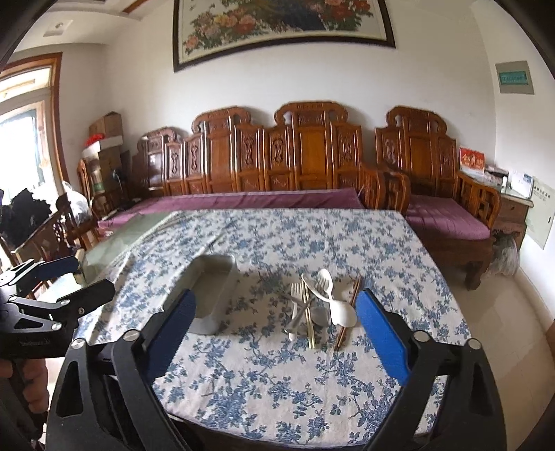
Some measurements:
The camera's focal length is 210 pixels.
- direct distance pixel column 239, row 202–pixel column 300, row 380 (inches): 47.1
- estimated depth of pixel column 331, row 364 (inches): 12.0
- viewer distance to pixel column 368, row 204 (inches): 43.6
- estimated depth of pixel column 239, row 202 (inches): 53.6
- farther of pixel column 300, row 380 and pixel column 346, row 117: pixel column 346, row 117
- pixel column 367, row 345 compared to pixel column 261, row 55, nearer: pixel column 367, row 345
- pixel column 367, row 345 to pixel column 261, row 55 dist (inches): 71.0
